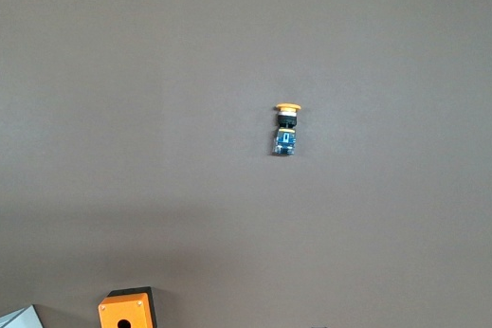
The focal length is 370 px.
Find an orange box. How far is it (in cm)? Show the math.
Pixel: (126, 312)
Endpoints: (101, 323), (154, 315)
Size in pixels = √((154 − 101)² + (323 − 315)²) = 54 px
Real size ≈ 8.4 cm
Distance from the camera = focal length × real size ÷ size in pixels = 370 × 8.4 ÷ 54 = 57.6 cm
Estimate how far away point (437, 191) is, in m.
0.60
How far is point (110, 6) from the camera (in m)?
0.57
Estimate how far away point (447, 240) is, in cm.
61.4
